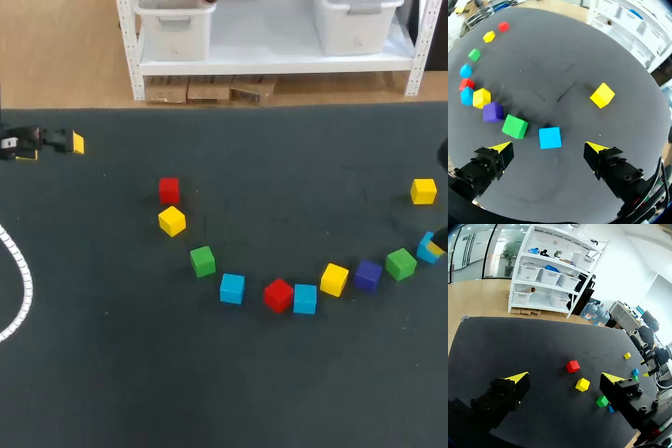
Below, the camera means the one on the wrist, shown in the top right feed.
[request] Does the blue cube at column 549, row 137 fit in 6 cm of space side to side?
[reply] yes
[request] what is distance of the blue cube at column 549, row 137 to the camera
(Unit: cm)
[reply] 13.4 cm
